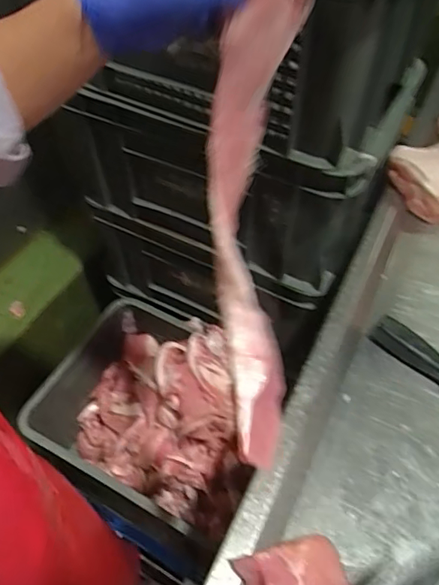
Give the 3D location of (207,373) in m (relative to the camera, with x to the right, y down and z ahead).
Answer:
(-0.024, 0.159, 0.971)

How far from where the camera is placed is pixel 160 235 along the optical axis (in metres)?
0.893

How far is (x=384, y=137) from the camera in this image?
69.7cm

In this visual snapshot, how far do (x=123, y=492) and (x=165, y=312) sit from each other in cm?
37.7

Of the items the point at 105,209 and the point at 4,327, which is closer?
the point at 105,209

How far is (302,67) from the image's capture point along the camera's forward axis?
53.9 centimetres

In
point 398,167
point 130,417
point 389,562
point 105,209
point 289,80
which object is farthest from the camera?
point 130,417

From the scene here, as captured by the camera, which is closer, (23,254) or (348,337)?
(348,337)

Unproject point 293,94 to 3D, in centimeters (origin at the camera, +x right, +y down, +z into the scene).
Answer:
(8.9, -23.9, 57.7)

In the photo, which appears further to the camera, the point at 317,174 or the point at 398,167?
the point at 398,167

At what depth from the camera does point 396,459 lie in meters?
0.563

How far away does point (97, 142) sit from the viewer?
30.88 inches

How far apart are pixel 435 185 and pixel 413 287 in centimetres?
19.2

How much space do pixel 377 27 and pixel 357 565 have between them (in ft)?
1.778

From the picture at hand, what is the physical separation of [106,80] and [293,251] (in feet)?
1.253

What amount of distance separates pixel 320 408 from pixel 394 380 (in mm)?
111

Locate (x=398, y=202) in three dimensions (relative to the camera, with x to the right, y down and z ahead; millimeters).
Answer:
(296, -150, 804)

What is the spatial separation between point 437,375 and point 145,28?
1.684 ft

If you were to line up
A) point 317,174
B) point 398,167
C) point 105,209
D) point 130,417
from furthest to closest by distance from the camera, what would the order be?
point 130,417, point 105,209, point 398,167, point 317,174

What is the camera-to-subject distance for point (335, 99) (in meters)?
0.565

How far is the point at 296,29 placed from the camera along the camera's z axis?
370 millimetres

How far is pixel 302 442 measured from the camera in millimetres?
559

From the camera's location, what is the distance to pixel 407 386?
0.618m
